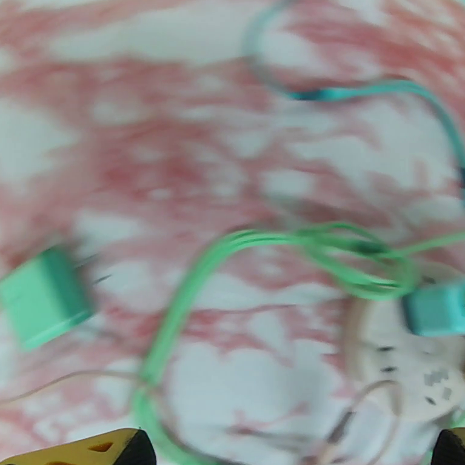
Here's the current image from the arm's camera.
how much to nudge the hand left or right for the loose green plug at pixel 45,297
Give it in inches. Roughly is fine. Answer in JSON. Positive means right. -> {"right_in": -4}
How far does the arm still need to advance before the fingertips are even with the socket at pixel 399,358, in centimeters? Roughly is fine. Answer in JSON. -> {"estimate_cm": 11}
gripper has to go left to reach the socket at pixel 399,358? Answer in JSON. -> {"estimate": false}
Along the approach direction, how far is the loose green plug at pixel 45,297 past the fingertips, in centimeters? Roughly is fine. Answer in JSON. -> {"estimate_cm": 9}
